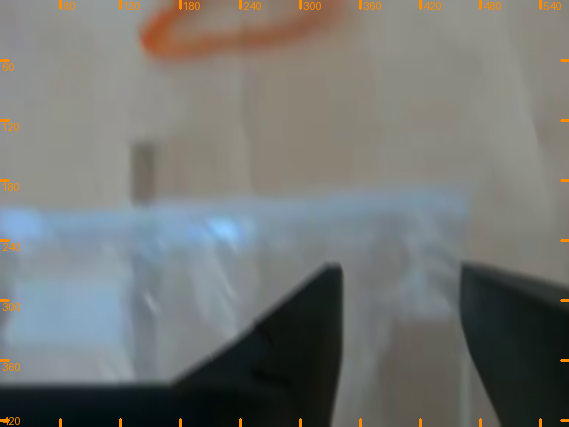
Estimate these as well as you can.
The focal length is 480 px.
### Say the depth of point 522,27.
13.4cm

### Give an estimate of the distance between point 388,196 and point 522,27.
6.6cm

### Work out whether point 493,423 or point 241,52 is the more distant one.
point 241,52

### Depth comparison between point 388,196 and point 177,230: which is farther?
point 177,230

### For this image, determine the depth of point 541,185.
12.3cm

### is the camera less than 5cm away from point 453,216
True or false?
false

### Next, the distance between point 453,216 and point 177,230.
8.8cm

